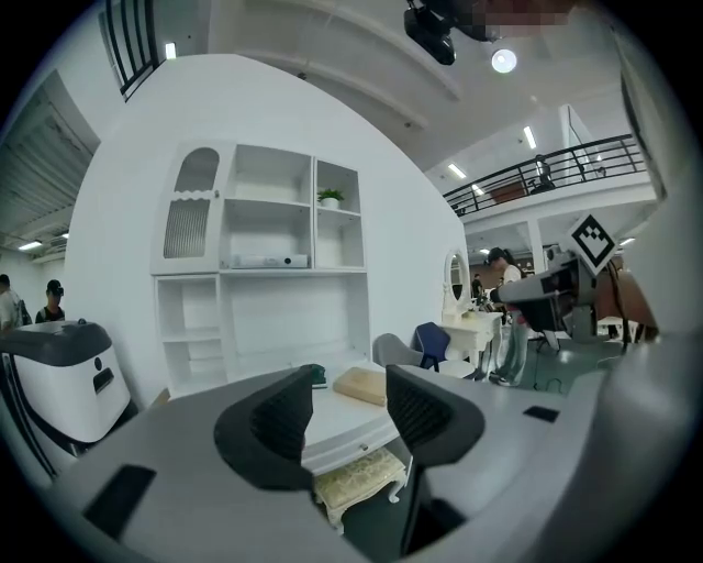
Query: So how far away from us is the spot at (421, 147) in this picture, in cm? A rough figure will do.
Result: 414
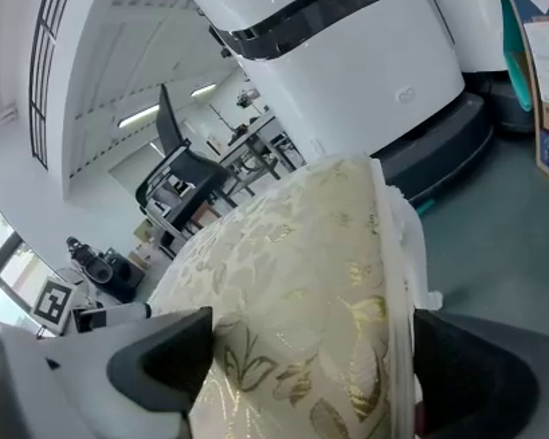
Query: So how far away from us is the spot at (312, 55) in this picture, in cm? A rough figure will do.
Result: 38
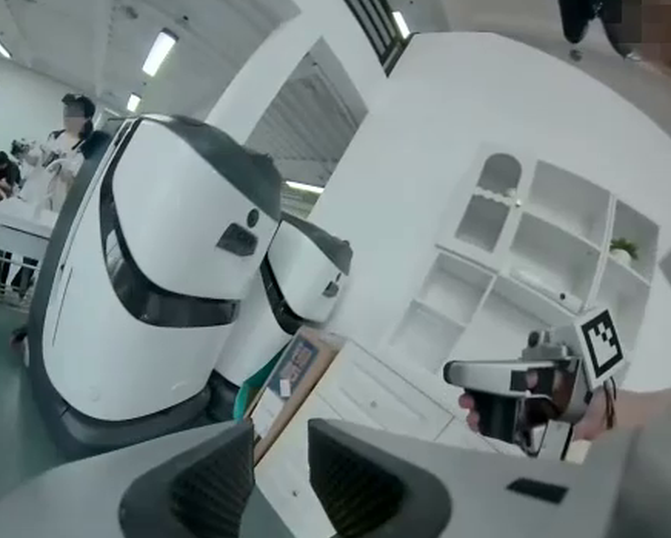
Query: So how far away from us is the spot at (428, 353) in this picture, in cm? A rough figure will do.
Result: 117
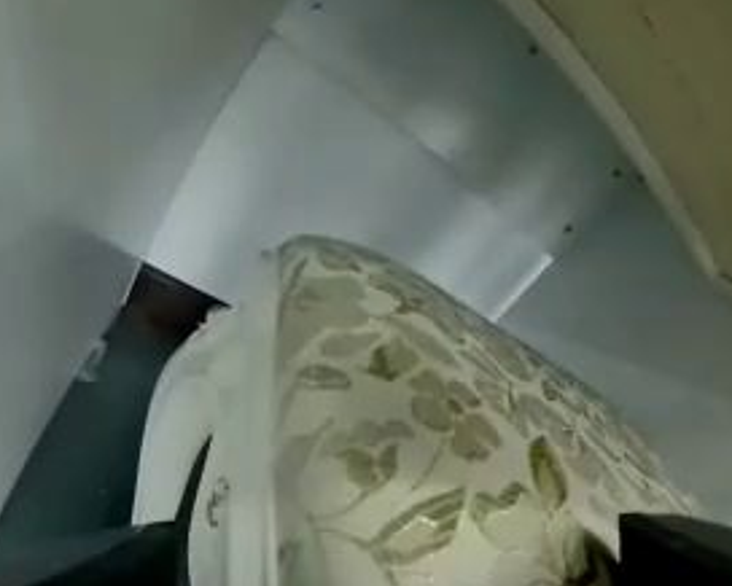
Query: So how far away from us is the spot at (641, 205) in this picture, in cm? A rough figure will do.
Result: 58
